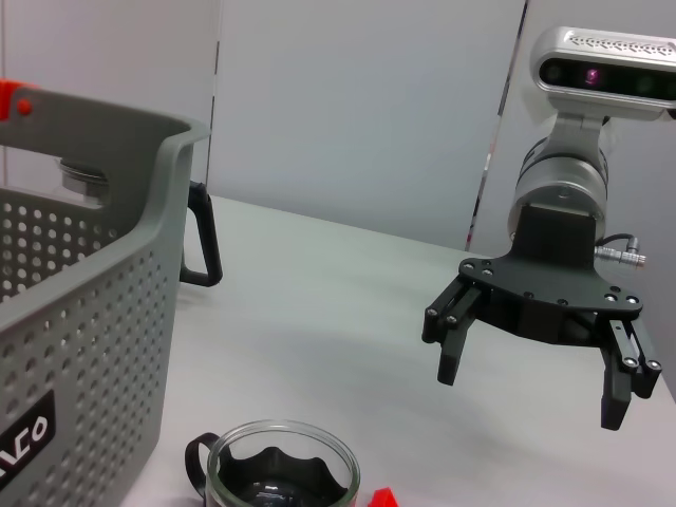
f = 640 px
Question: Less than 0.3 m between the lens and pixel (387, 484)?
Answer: no

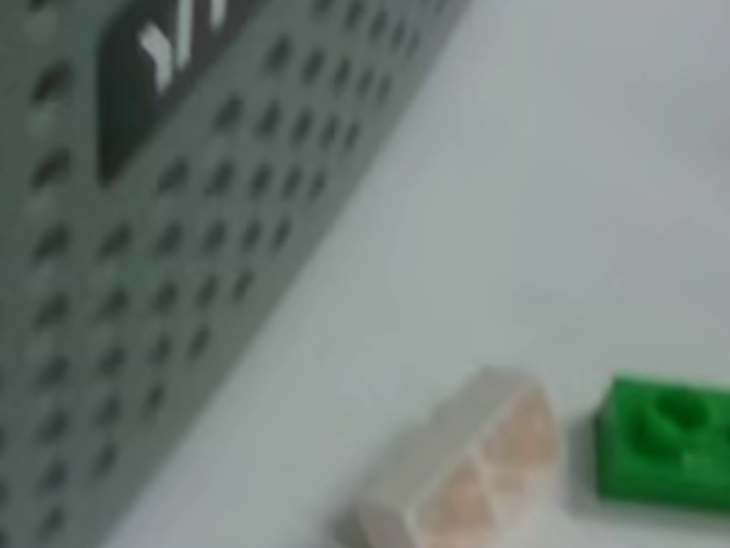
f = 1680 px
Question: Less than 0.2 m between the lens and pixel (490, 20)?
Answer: no

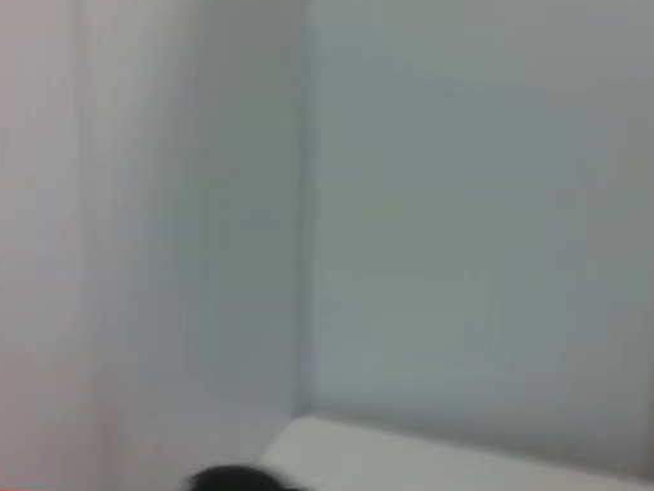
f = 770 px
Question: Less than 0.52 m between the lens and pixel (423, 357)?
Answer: no

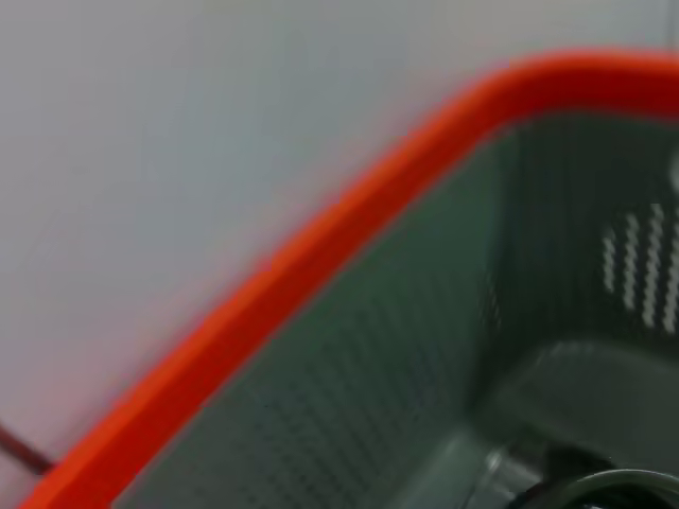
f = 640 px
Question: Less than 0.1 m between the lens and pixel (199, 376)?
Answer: no

